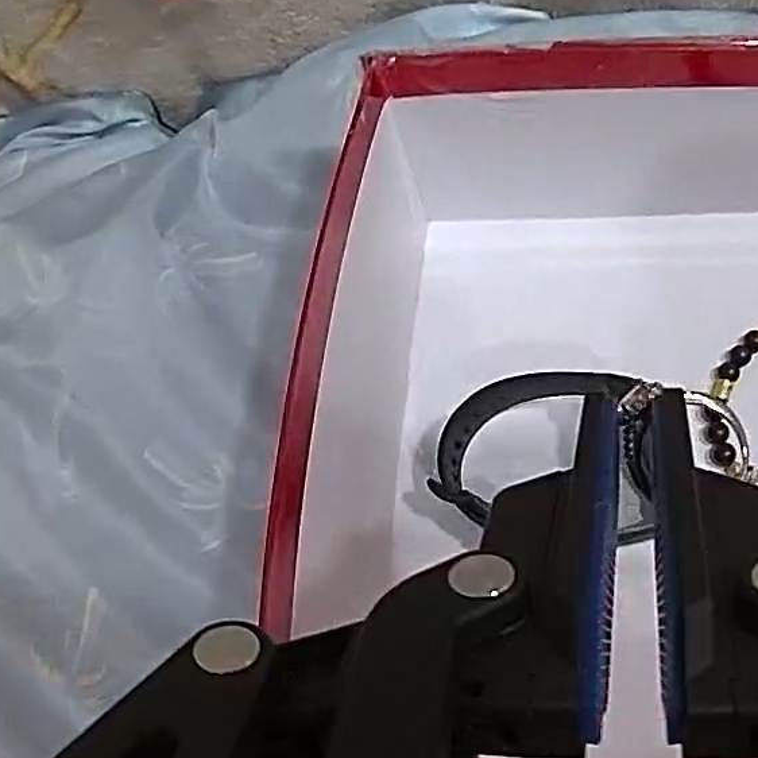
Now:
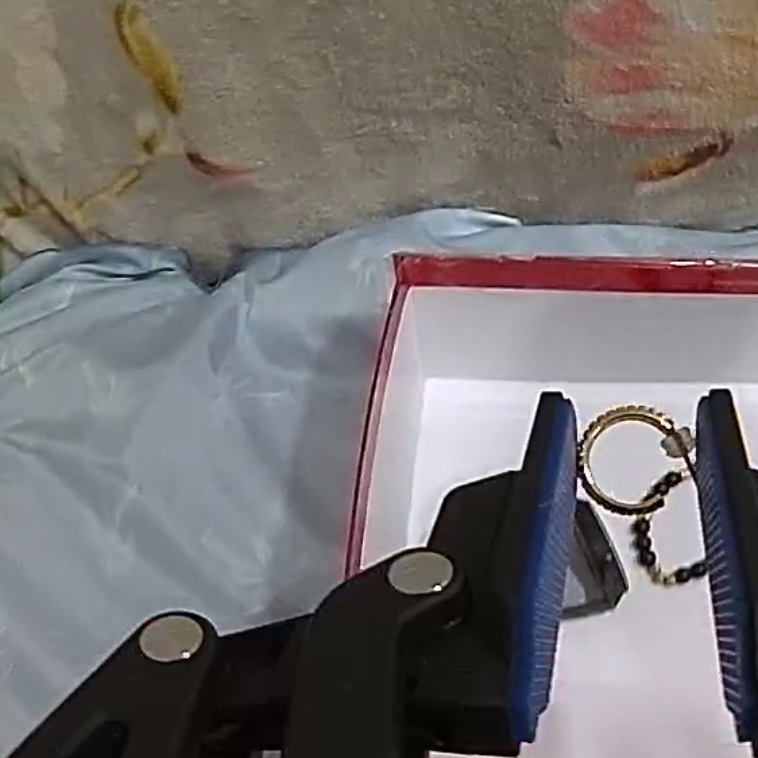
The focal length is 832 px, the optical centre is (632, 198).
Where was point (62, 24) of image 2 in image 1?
out of view
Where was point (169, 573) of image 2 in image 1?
[111, 500]
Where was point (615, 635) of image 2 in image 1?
hidden
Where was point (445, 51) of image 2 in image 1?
out of view
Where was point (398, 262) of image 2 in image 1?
[367, 65]
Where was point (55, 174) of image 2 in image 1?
out of view
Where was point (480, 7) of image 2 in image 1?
out of view
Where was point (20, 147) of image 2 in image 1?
out of view
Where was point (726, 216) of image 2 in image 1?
out of view
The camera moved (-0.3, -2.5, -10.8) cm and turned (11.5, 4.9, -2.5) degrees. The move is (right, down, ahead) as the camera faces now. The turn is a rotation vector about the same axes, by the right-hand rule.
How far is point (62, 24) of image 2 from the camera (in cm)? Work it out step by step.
Same point in image 1: out of view, so can't triangulate
Depth ≈ 34.7 cm
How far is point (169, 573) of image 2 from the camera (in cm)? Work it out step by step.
Same point in image 1: (111, 500)
Lens distortion: too large to triangulate
Depth ≈ 31.2 cm
